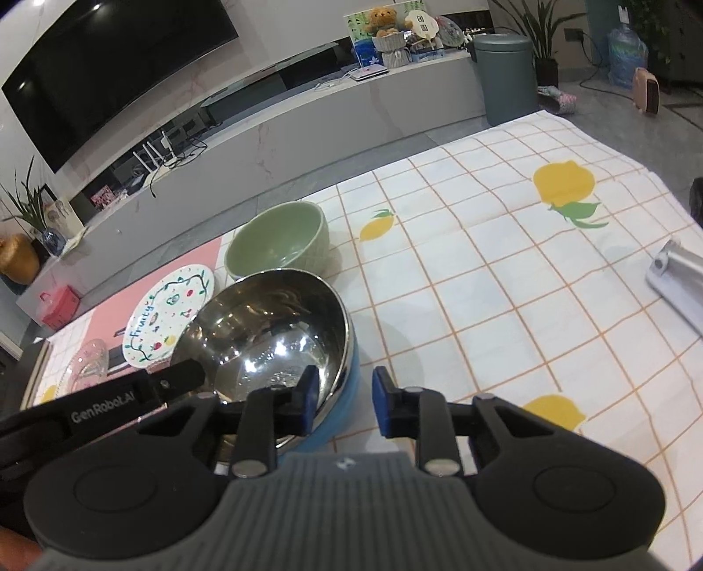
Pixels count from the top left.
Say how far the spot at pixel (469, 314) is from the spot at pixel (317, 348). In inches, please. 5in
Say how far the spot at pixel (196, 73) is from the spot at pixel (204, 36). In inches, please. 9in
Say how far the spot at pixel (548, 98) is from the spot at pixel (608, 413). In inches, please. 60in
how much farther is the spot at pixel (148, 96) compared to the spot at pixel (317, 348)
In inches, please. 38in
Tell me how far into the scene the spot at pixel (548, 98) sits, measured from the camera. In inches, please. 42in
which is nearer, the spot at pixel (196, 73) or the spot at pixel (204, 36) the spot at pixel (204, 36)
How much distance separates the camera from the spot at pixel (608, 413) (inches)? 6in
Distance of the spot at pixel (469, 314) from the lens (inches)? 9in
